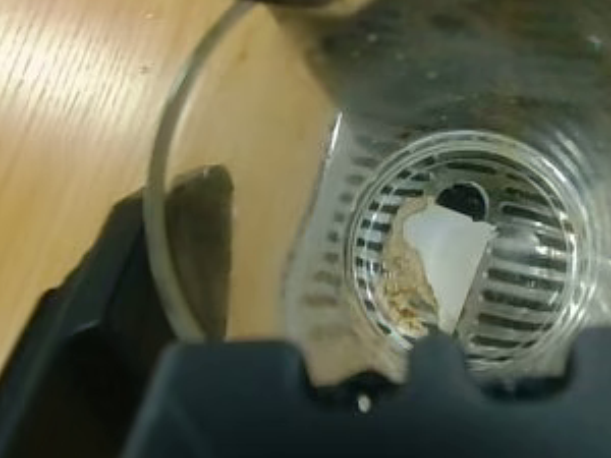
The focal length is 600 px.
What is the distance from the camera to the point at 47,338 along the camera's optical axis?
3.33 inches

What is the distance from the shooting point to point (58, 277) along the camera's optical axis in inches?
8.89

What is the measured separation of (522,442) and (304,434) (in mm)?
18

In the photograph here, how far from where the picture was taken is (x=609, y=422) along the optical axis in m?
0.046

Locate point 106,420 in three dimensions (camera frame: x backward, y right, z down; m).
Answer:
(-0.091, -0.027, 0.026)

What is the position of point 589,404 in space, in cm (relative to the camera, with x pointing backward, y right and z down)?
(-4.8, 2.4, 1.5)

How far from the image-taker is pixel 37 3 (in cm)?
26.3

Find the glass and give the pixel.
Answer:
[436, 123]

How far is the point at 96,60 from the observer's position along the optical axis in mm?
246

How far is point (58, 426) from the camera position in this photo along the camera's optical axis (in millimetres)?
82

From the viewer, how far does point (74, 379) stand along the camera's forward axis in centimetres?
8.5

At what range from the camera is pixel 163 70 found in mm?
234
